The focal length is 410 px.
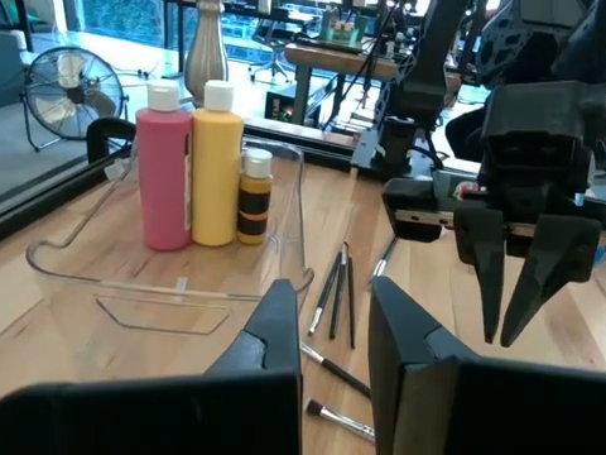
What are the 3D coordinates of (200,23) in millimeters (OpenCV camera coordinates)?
(-129, -255, 506)

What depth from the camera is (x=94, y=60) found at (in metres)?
2.636

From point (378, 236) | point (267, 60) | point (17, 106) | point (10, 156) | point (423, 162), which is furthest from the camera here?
point (267, 60)

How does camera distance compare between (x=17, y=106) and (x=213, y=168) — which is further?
(x=17, y=106)

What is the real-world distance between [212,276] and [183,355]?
5.96 inches

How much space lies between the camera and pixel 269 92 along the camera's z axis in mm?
2611

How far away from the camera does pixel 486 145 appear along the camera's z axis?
0.807 ft

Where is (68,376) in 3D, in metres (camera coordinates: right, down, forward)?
(-0.167, 0.106, 0.280)

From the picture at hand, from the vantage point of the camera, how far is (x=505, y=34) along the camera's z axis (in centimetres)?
32.1

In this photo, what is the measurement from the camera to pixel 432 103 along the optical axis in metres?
0.592

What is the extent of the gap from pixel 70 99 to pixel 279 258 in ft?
8.997

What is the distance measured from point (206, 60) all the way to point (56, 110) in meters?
2.609

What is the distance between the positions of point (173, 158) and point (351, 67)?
1.638 m

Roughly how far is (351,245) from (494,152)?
0.821 ft

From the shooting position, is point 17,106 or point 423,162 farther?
point 17,106

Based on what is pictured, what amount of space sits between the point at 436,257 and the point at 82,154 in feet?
8.820

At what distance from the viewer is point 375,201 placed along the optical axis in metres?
0.595

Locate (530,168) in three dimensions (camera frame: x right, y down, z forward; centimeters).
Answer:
(13.8, -3.6, 25.3)

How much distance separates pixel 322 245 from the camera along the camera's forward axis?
1.558 feet

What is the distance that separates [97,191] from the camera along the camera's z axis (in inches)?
19.94

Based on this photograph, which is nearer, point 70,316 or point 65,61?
point 70,316

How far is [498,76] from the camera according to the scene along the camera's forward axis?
0.330 metres

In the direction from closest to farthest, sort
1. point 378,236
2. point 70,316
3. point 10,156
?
1. point 70,316
2. point 378,236
3. point 10,156
